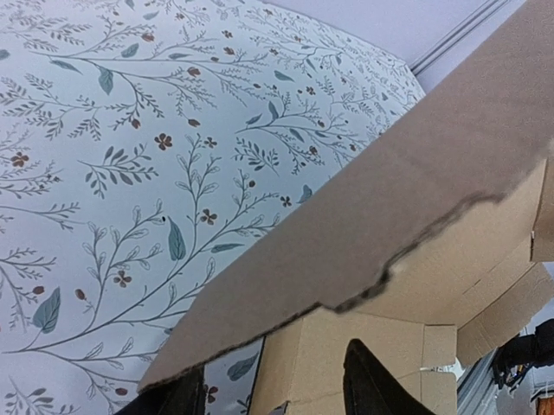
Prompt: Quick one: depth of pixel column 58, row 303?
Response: It's roughly 15.4 cm from the lens.

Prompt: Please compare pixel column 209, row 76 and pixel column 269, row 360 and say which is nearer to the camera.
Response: It's pixel column 269, row 360.

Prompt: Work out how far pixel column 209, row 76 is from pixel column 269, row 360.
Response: Looks like 29.1 cm.

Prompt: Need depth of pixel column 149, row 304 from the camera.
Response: Pixel column 149, row 304 sits about 18.8 cm away.

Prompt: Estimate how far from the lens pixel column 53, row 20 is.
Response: The depth is 22.5 cm.

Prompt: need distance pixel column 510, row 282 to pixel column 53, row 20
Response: Approximately 64.8 cm.

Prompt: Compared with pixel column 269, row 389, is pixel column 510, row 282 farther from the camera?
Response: Yes.

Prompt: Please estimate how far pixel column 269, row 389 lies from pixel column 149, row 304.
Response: 10.4 cm

